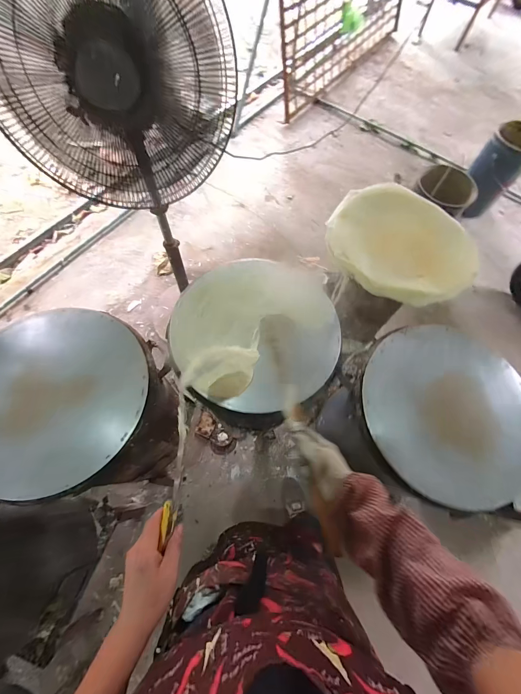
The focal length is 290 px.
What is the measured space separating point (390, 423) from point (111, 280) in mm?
1655

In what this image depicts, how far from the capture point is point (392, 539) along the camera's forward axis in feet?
1.272

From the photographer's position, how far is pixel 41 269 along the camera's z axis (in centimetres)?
168.3

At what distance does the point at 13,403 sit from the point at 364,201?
0.955 metres

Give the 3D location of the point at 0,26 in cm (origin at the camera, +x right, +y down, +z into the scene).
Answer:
(-47.2, -58.2, 53.0)

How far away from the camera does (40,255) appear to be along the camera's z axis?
1748mm

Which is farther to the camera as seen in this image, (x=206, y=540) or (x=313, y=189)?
(x=313, y=189)

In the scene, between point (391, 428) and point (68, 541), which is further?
point (68, 541)

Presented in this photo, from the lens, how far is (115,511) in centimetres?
96.4

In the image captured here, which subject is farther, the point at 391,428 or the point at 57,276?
the point at 57,276

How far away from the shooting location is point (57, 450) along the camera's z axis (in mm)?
598

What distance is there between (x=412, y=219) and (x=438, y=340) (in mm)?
335

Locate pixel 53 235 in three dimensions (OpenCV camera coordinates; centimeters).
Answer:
(-129.8, -69.7, 182.9)

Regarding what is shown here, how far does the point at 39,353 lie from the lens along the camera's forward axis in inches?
25.67

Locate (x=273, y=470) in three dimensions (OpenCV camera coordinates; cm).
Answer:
(5.9, 56.9, 134.1)

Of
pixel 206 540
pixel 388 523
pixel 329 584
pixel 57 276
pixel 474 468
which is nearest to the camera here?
pixel 388 523

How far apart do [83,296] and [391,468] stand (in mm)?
1703

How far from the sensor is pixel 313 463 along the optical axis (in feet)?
1.594

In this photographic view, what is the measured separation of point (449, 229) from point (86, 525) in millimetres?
1316

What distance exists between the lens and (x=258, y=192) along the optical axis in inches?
79.63

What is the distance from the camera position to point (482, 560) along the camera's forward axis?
131.6cm

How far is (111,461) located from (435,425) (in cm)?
66.4

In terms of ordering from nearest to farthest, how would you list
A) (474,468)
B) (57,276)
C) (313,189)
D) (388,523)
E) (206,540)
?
(388,523), (474,468), (206,540), (57,276), (313,189)
